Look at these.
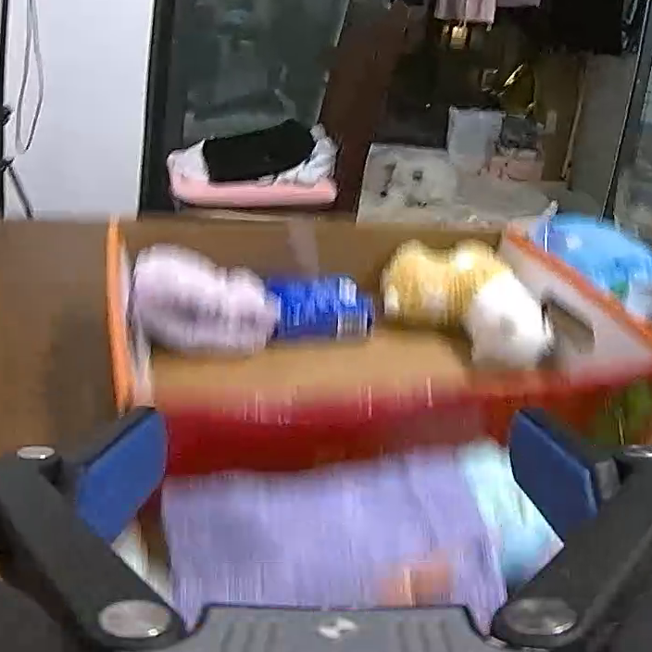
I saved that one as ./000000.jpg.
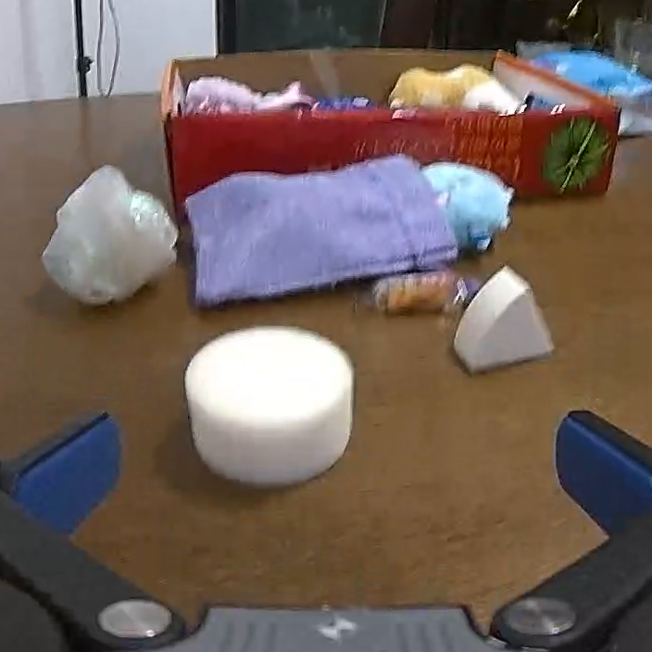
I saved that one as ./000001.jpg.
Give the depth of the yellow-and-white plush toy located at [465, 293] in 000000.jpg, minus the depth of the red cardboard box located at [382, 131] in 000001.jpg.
7.0 cm
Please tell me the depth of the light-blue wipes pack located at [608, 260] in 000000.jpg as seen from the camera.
57.9 cm
